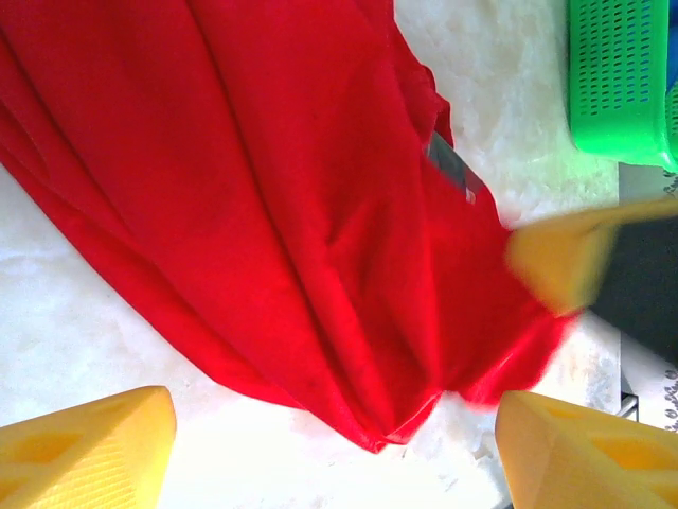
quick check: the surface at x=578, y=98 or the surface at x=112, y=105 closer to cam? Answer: The surface at x=112, y=105
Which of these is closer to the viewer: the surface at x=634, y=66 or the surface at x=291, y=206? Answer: The surface at x=291, y=206
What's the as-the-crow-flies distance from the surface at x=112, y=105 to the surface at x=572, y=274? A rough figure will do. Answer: Approximately 7 in
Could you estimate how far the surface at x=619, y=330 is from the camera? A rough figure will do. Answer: Approximately 6 in
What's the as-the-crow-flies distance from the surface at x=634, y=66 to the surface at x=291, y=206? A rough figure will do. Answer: Approximately 17 in
